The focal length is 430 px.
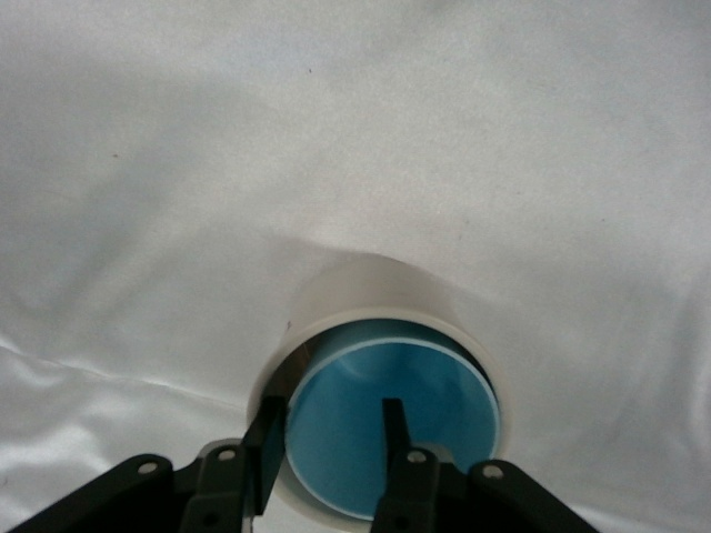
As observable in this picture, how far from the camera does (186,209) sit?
21.5cm

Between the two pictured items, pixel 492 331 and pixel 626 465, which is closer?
pixel 492 331

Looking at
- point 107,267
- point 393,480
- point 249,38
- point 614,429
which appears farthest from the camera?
point 614,429

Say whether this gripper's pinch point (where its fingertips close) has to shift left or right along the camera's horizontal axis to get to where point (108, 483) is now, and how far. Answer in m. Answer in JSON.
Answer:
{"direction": "left", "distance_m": 0.050}

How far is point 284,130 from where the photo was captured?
0.671 feet

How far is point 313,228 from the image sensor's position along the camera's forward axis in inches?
8.57

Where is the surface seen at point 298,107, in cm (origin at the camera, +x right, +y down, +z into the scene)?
(-2.9, -7.7, 20.2)

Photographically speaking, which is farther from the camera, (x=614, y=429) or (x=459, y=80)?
(x=614, y=429)

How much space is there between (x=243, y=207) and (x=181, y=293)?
0.058 metres

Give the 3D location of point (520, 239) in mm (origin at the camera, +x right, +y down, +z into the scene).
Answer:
(82, -16, 219)

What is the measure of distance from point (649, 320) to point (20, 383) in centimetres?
35.1

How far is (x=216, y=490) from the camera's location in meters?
0.097

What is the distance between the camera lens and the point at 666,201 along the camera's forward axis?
8.43 inches

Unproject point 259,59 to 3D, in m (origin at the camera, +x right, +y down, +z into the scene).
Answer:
(-0.046, -0.097, 0.196)

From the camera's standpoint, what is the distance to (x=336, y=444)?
7.28 inches

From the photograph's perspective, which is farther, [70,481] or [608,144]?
[70,481]

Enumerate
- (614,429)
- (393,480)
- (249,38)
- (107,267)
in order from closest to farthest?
1. (393,480)
2. (249,38)
3. (107,267)
4. (614,429)

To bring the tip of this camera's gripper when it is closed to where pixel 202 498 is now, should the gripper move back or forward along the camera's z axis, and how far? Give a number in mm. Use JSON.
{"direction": "back", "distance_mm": 73}

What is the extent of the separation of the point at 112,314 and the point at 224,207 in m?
0.087

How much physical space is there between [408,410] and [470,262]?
0.081 m

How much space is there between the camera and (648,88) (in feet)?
0.654

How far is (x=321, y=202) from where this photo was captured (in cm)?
21.4

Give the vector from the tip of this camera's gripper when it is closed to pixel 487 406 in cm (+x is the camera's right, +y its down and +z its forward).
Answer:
(6.0, -1.0, 0.2)

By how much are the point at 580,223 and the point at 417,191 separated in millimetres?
85

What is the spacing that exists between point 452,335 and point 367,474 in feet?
0.232

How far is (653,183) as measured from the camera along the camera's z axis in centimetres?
21.2

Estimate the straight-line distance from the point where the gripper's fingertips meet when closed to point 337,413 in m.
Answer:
0.035
